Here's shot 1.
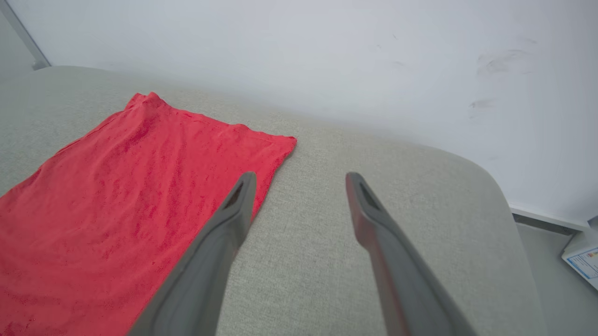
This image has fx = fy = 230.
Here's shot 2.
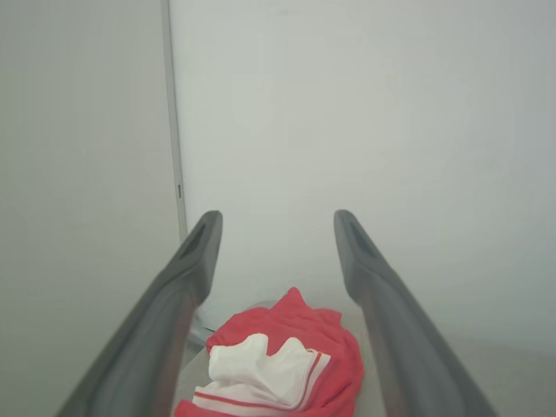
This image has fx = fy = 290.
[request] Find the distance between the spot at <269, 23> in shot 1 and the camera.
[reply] 51.9 cm
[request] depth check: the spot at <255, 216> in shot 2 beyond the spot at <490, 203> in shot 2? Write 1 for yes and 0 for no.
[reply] 1
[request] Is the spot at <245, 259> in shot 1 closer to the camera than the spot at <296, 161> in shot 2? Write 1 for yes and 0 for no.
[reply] 1
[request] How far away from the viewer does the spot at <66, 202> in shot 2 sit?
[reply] 55.1 cm
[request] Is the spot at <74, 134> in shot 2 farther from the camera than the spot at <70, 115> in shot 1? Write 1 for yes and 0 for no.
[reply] 1
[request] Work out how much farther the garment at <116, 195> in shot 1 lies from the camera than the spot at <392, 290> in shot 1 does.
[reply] 23.7 cm
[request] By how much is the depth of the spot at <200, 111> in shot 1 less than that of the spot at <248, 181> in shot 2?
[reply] 29.5 cm
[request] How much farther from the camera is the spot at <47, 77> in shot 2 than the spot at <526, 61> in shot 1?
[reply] 6.7 cm
